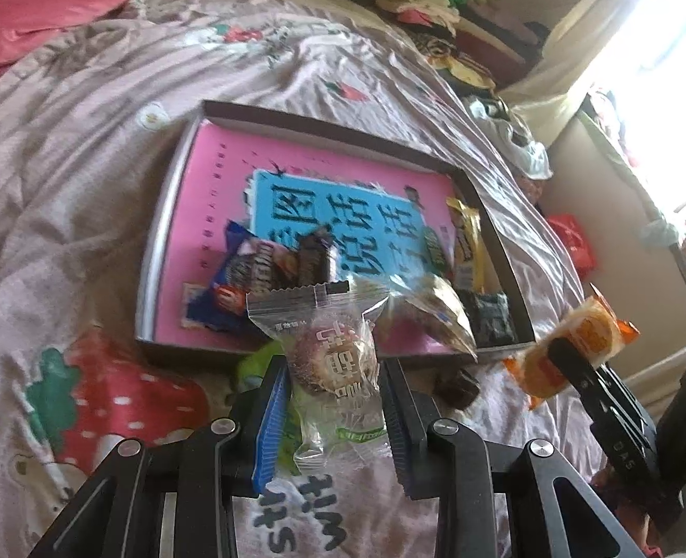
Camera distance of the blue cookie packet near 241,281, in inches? approximately 7 in
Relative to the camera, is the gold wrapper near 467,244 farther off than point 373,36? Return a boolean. false
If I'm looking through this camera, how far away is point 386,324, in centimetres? approximately 20 cm
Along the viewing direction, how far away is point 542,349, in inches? approximately 8 in
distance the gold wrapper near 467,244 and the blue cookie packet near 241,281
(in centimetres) approximately 20 cm
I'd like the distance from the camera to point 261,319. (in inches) approximately 5 in
